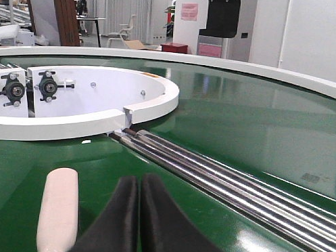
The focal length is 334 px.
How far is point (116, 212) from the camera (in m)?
0.090
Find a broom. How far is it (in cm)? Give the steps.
Pixel: (57, 215)
Edge pixels: (37, 221), (78, 225)
Size in the image = sqrt((78 - 37)**2 + (225 - 221)**2) = 41 px
True size ~ 4.1 cm
Distance from the camera = focal length * true size / size in the image = 334 * 4.1 / 41 = 33.4 cm
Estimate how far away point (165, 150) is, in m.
0.620
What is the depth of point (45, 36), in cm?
228.1
